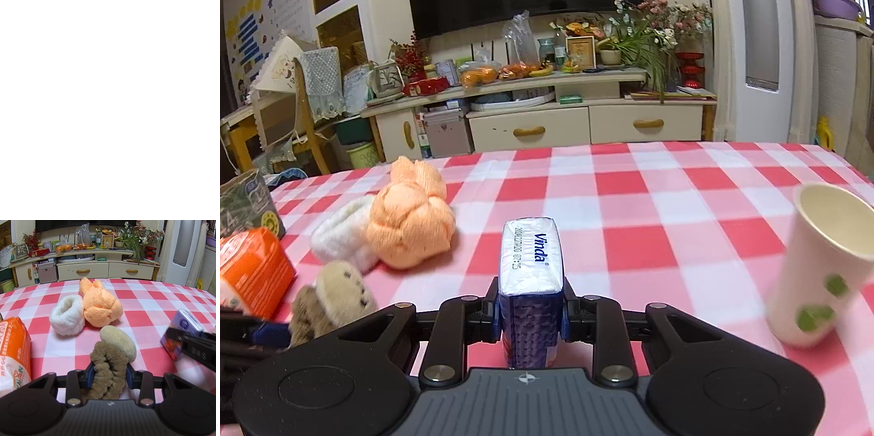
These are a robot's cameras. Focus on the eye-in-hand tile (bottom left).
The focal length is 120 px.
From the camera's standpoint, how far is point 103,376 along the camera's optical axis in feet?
0.386

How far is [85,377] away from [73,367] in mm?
76

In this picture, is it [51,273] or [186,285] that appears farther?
[186,285]

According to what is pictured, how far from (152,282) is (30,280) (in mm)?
1270

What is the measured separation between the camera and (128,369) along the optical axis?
115mm

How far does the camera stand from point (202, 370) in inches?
6.40

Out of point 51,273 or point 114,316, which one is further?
point 51,273

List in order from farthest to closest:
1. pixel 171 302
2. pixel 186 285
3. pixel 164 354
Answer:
1. pixel 186 285
2. pixel 171 302
3. pixel 164 354

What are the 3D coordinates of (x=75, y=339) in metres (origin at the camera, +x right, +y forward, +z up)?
(-0.054, 0.203, -0.019)

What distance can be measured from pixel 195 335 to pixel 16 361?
8.63 inches

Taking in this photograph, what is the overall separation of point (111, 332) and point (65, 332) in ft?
0.312

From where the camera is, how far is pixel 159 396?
0.451 feet

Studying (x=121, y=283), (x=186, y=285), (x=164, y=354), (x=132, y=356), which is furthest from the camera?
(x=186, y=285)

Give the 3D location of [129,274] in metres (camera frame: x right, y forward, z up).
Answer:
(0.223, 1.242, 0.589)

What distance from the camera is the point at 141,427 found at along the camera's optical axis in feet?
0.137

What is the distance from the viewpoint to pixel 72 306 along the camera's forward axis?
0.193m

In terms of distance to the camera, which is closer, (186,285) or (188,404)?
(188,404)

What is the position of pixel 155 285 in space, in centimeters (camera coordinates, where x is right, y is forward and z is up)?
(16.8, 40.6, 15.7)

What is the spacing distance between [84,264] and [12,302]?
3.195 feet

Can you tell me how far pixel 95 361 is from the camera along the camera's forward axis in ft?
0.409

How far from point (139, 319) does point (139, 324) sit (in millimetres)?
18

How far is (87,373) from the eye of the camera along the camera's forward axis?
0.103 meters

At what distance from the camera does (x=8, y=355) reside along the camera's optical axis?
0.099 meters
